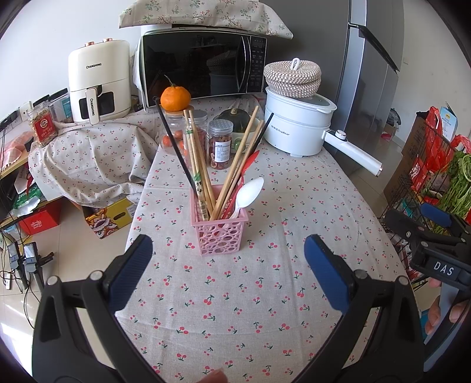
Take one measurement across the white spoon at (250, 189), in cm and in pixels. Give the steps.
Actual span ≈ 6.0 cm
Edge pixels: (234, 209), (261, 177)
Span in pixels = sqrt((261 - 234)^2 + (209 - 177)^2) = 42 px
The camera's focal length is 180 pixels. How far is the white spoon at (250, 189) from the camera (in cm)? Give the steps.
Distance from the camera = focal length * actual span / span in pixels = 180 * 6.0 / 42 = 25.7 cm
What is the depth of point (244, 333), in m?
0.20
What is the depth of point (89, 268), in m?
0.50
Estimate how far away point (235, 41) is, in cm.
47.3
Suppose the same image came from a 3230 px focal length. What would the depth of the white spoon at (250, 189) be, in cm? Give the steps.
Distance from the camera = focal length * actual span / span in pixels = 3230 * 6.0 / 42 = 461.4 cm
